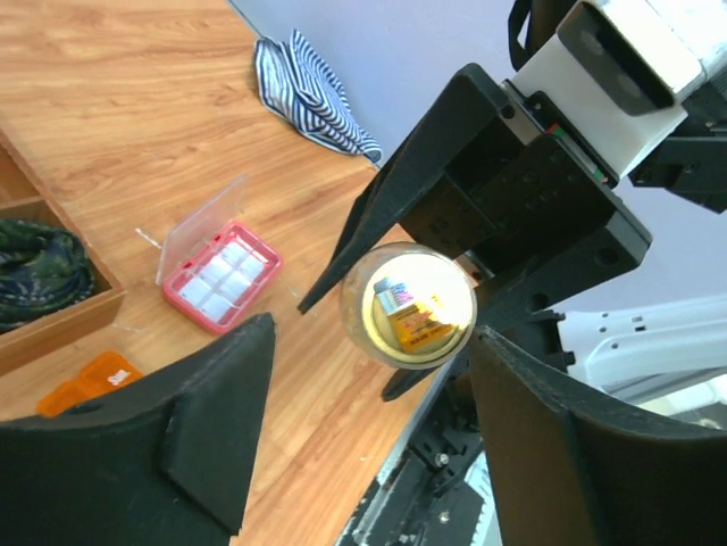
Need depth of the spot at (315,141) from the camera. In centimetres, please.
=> 61.5
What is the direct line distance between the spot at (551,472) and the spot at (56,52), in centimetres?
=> 55.8
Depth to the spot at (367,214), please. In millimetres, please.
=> 189
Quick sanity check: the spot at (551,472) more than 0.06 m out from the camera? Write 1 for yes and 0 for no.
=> 1
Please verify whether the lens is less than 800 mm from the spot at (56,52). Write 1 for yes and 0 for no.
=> 1
